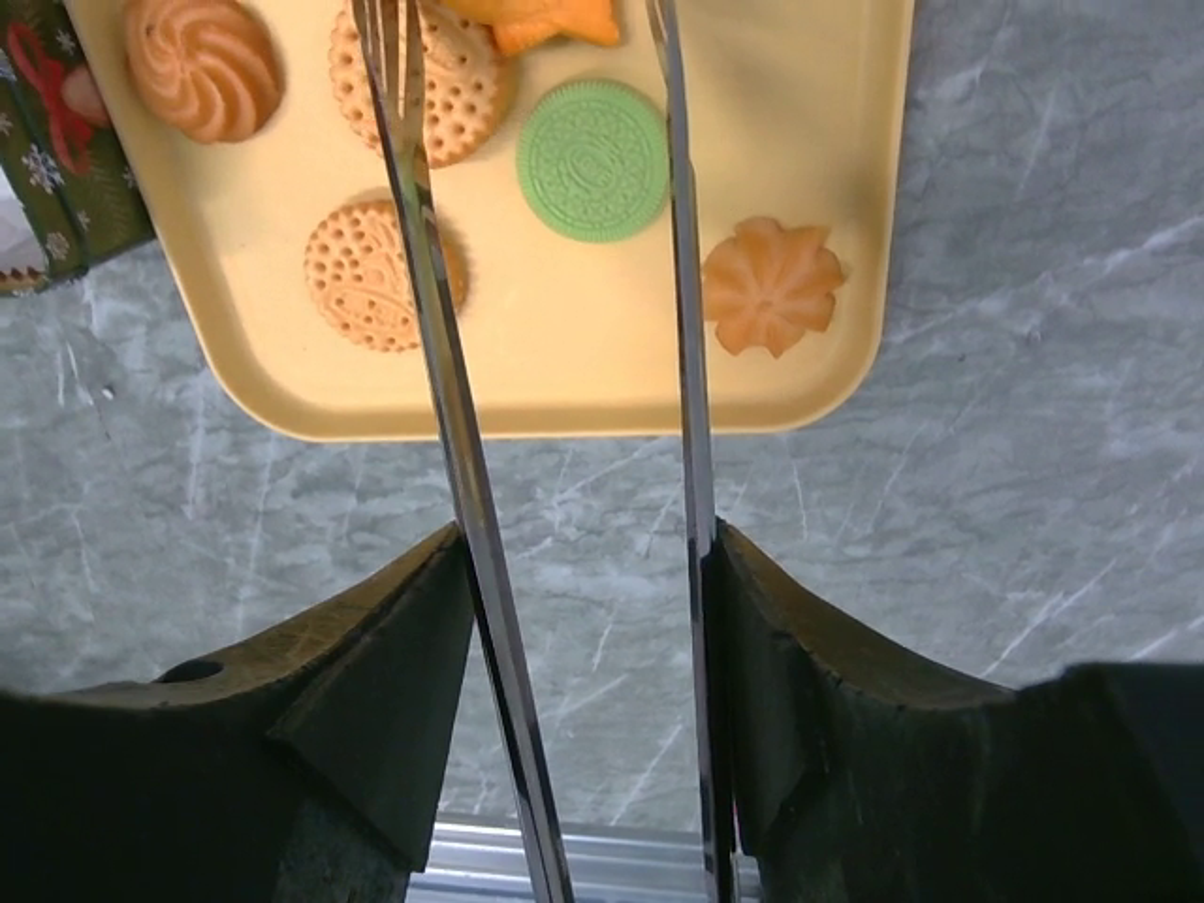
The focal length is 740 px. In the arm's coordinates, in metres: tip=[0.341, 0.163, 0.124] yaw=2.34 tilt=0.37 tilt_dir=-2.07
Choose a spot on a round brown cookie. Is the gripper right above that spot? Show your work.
Round brown cookie: pixel (358, 277)
Where the gripper would land: (642, 338)
Error right in the picture ≈ -0.089 m
Error up in the picture ≈ 0.022 m
Picture right, in the arm's axes = (cos(yaw), sin(yaw)) = (cos(2.34), sin(2.34)) = (-0.696, 0.718)
Picture up, in the arm's axes = (-sin(yaw), cos(yaw)) = (-0.718, -0.696)
Move = error right * picture right + error up * picture up = -0.089 * (-0.696, 0.718) + 0.022 * (-0.718, -0.696) = (0.046, -0.079) m
New position = tip + move = (0.341, 0.163) + (0.046, -0.079) = (0.387, 0.084) m
Distance to move = sqrt(0.046^2 + (-0.079)^2) = 0.091 m
Lined up (within 0.02 m)? 0.091 >= 0.02, so no
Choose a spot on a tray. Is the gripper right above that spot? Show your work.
Tray: pixel (796, 83)
Where the gripper would land: (642, 338)
Error right in the picture ≈ 0.040 m
Error up in the picture ≈ 0.076 m
Picture right, in the arm's axes = (cos(yaw), sin(yaw)) = (cos(2.34), sin(2.34)) = (-0.696, 0.718)
Picture up, in the arm's axes = (-sin(yaw), cos(yaw)) = (-0.718, -0.696)
Move = error right * picture right + error up * picture up = 0.040 * (-0.696, 0.718) + 0.076 * (-0.718, -0.696) = (-0.082, -0.024) m
New position = tip + move = (0.341, 0.163) + (-0.082, -0.024) = (0.259, 0.139) m
Distance to move = sqrt((-0.082)^2 + (-0.024)^2) = 0.085 m
Lined up (within 0.02 m)? 0.085 >= 0.02, so no
